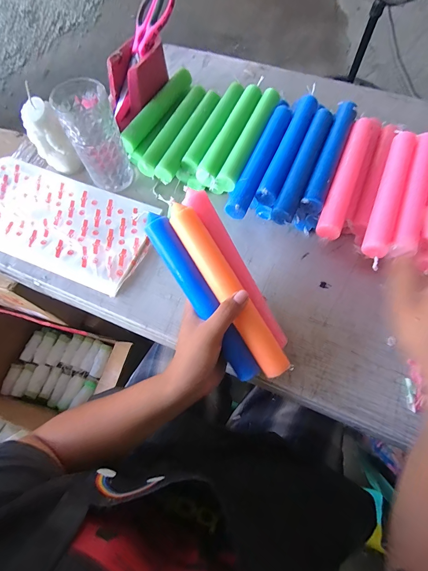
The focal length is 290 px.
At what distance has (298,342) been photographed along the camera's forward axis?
1.194 ft

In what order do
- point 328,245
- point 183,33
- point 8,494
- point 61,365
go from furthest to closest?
1. point 183,33
2. point 61,365
3. point 328,245
4. point 8,494

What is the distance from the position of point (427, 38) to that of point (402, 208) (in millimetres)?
2395

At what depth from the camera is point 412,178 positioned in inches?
14.51

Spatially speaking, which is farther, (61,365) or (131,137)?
(61,365)

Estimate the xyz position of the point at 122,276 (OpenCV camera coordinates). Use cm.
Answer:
(-12.5, -1.2, 39.2)

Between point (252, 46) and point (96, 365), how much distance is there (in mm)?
2138

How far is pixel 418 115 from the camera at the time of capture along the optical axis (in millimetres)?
519

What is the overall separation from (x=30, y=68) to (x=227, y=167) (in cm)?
233.3

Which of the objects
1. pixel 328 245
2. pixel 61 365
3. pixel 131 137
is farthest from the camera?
pixel 61 365

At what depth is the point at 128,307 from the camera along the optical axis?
39.1 cm

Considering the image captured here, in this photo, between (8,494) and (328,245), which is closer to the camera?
(8,494)

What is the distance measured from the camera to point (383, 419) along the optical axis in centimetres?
33.0

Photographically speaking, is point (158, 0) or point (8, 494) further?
point (158, 0)

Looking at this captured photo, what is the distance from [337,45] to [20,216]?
222.4 cm

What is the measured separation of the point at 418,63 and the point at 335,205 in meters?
2.162

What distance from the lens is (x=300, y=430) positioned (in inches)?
18.81

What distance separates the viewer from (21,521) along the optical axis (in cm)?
19.3

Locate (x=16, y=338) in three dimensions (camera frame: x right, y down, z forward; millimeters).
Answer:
(-693, 185, 1011)

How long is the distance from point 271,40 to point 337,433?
92.45 inches

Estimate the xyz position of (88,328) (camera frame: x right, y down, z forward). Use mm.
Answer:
(-353, 121, 810)

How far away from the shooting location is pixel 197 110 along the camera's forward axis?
47.1 centimetres

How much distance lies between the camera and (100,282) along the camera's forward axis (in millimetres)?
391
